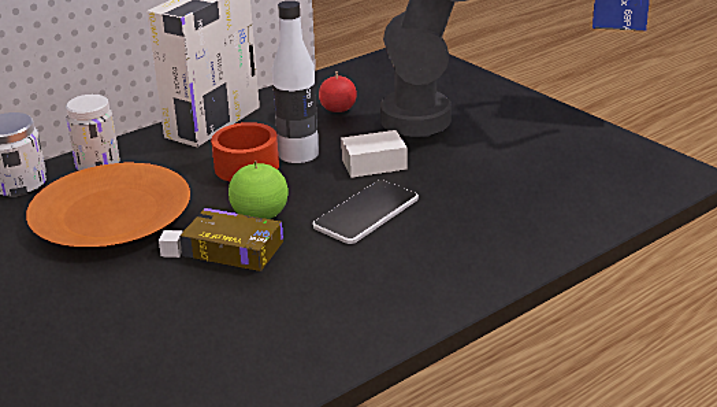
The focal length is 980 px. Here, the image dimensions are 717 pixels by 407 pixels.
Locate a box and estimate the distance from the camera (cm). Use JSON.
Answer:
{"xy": [231, 239], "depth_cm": 119.6}

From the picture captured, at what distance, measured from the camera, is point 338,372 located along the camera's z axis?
103.2 cm

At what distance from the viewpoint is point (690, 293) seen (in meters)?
2.279

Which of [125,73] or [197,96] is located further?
[125,73]

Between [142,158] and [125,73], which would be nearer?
[142,158]

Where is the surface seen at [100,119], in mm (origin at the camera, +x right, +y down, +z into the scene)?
(-364, -118, 1369)

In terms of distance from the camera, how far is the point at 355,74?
1.685 metres

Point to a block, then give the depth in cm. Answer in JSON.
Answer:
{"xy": [170, 244], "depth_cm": 121.3}

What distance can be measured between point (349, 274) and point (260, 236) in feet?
0.392

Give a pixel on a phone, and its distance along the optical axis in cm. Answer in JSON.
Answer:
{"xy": [364, 211], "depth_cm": 128.6}

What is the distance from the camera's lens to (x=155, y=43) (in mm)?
1416

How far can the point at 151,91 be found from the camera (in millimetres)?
1919

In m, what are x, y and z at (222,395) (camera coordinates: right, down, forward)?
(-0.139, 0.196, 1.006)

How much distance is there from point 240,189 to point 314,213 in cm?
11.1

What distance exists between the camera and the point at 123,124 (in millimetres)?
1911

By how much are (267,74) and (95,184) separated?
775 millimetres

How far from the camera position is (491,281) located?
1.161 meters

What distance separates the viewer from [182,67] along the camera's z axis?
140.8 cm

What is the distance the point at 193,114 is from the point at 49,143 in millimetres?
513
